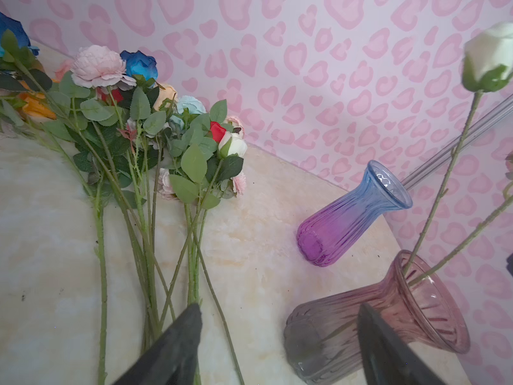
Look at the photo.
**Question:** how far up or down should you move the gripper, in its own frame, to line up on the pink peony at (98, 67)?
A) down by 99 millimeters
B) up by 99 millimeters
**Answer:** B

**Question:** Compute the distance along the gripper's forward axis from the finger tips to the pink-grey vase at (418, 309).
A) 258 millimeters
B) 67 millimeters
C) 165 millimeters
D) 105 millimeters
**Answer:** B

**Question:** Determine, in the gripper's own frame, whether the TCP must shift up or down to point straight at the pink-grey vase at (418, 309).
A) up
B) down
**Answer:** B

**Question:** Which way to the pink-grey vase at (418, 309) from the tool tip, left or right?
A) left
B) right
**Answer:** B

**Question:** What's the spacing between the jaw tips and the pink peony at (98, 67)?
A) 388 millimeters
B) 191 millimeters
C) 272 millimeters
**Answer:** A

